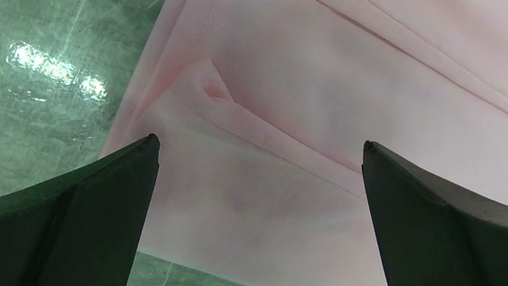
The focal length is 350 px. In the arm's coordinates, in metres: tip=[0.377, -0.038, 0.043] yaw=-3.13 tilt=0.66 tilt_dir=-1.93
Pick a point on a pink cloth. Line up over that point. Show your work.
Pink cloth: pixel (334, 19)
Spot straight below the gripper: (245, 124)
Gap right in the image ≈ 0.045 m
Gap up in the image ≈ 0.051 m
Image right, in the arm's axes = (cos(yaw), sin(yaw)) = (cos(-3.13), sin(-3.13)) = (-1.000, -0.012)
Image up, in the arm's axes = (-sin(yaw), cos(yaw)) = (0.012, -1.000)
Move = gap right * image right + gap up * image up = 0.045 * (-1.000, -0.012) + 0.051 * (0.012, -1.000) = (-0.044, -0.052) m
Goal = tip + move = (0.377, -0.038) + (-0.044, -0.052) = (0.333, -0.090) m
Length of the move = sqrt((-0.044)^2 + (-0.052)^2) = 0.068 m
Lined up already (within 0.02 m)? 0.068 >= 0.02, so no
